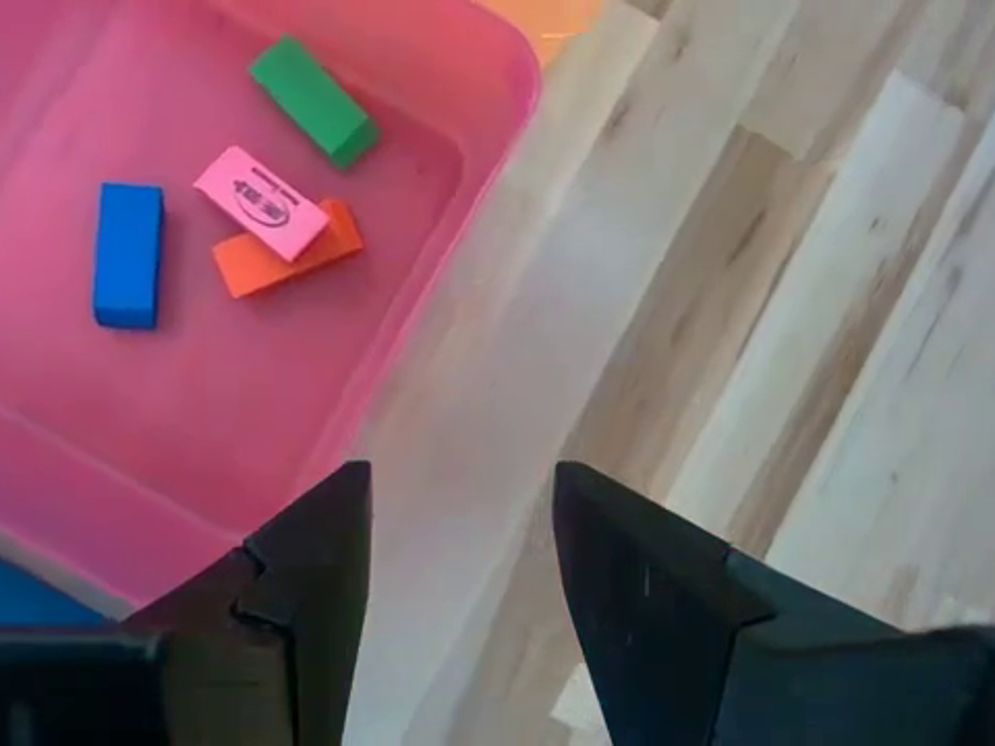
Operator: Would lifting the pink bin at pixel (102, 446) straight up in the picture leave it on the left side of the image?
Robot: yes
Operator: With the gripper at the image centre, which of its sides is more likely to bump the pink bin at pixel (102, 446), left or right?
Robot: left
